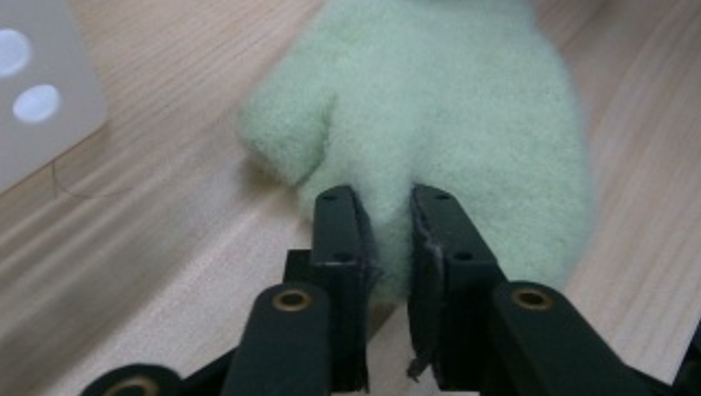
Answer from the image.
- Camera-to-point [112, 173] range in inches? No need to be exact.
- It's 5 inches away.
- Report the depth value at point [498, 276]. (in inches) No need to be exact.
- About 3 inches from the camera.
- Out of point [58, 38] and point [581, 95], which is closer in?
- Point [58, 38], I think.
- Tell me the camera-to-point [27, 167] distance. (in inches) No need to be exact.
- Its depth is about 4 inches.
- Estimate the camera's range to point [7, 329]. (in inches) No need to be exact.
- Roughly 4 inches.
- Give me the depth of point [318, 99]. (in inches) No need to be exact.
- Point [318, 99] sits about 4 inches away.
